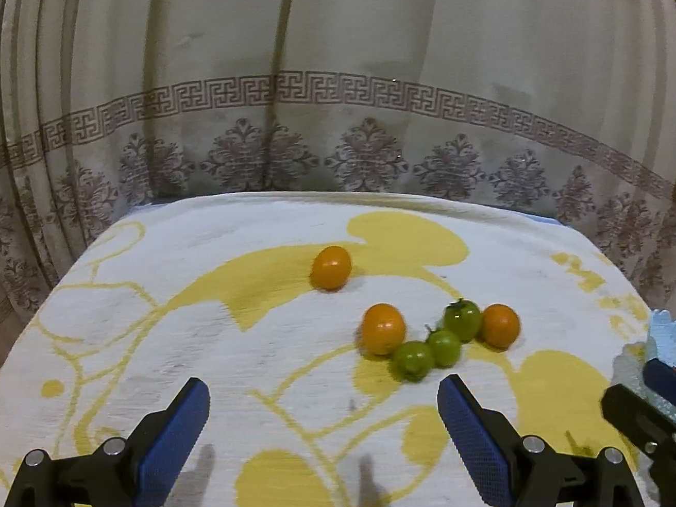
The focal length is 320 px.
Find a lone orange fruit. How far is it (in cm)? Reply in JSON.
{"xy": [331, 267], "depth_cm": 28.3}
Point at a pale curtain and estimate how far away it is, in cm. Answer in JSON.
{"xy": [327, 107], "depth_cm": 40.9}
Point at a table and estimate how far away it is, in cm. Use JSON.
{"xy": [224, 365], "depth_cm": 21.8}
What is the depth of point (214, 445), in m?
0.171
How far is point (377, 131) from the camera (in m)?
0.453
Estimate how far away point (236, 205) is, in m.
0.406
